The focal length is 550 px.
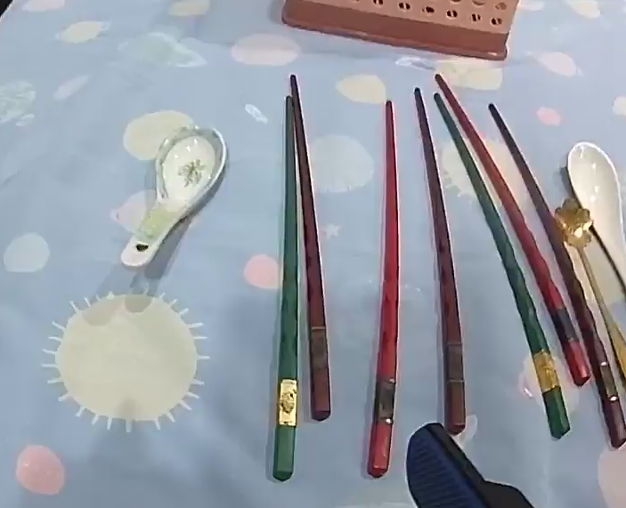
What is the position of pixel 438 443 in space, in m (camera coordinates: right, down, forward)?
(0.027, 0.038, 0.107)

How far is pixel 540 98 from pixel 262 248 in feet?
0.846

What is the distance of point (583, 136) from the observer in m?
0.357

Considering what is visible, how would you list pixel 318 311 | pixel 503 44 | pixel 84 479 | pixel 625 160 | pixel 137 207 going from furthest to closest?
pixel 503 44, pixel 625 160, pixel 137 207, pixel 318 311, pixel 84 479

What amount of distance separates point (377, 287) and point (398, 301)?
12 mm

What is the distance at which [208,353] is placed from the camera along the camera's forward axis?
22.6 cm

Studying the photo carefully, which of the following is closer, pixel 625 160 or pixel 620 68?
pixel 625 160

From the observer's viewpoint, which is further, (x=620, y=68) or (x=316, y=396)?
(x=620, y=68)

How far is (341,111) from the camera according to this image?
1.127ft

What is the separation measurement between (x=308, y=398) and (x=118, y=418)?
7.7 centimetres

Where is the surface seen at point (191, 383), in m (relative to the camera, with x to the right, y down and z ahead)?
(-0.049, 0.053, 0.216)

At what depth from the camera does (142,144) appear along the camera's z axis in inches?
12.12

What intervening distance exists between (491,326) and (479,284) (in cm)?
2.4

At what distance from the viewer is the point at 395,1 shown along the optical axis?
38.2 cm

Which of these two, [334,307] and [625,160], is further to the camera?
[625,160]

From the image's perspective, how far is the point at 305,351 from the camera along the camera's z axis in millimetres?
233

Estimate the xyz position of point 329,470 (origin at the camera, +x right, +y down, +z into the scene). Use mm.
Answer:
(9, 82, 200)

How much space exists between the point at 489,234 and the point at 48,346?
22.9 cm

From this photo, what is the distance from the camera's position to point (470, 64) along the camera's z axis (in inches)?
15.58

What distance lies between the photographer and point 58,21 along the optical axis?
40.0 cm

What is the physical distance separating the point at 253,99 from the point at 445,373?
0.210m

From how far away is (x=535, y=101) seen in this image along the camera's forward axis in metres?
0.376

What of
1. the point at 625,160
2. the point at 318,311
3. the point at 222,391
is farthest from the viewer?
the point at 625,160
